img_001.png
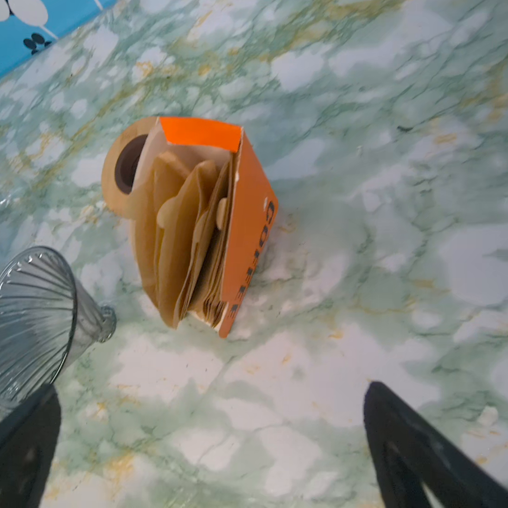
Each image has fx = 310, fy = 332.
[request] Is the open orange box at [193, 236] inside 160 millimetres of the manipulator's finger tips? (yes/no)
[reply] yes
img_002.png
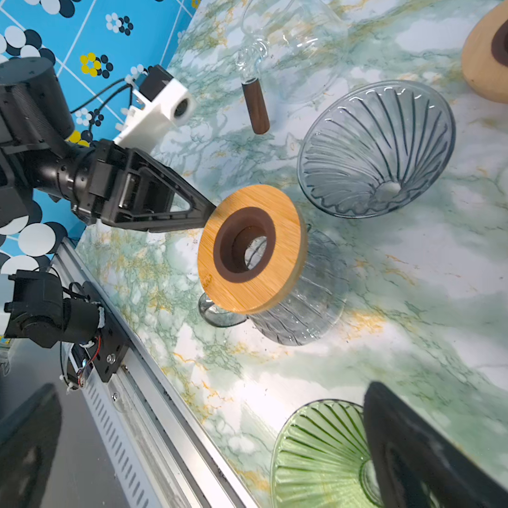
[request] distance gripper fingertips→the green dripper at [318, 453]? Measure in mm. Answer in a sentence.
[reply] The gap between the jaw tips and the green dripper at [318, 453] is about 172 millimetres.
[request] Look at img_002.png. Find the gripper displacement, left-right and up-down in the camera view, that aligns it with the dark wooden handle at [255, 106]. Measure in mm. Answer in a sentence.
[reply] Lining up the fingers on the dark wooden handle at [255, 106] means moving them 56 millimetres right and 37 millimetres up.
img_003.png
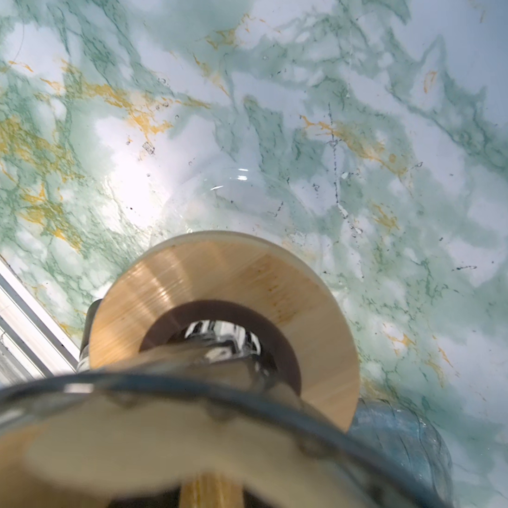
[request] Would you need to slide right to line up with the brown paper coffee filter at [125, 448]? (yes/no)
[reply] no
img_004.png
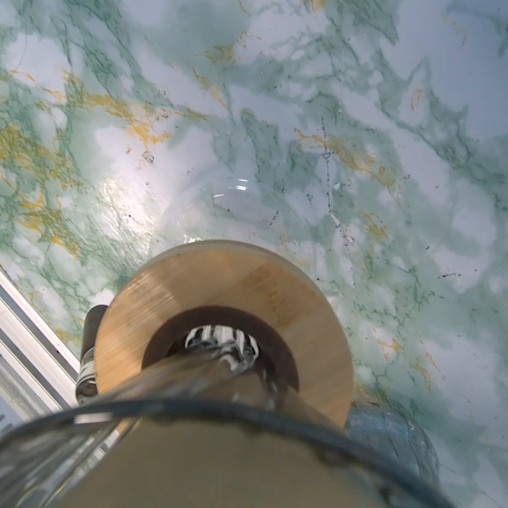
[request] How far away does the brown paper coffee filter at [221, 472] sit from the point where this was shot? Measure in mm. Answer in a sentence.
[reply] The range from the camera to the brown paper coffee filter at [221, 472] is 60 millimetres.
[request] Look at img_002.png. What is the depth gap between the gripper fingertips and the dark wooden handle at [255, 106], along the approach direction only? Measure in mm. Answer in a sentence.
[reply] Along the gripper's pointing direction, the dark wooden handle at [255, 106] lies ahead of the fingertips by 326 millimetres.
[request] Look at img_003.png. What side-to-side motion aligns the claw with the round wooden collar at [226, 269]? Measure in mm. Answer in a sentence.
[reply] The lateral offset of the round wooden collar at [226, 269] from the gripper fingertips is 6 millimetres right.
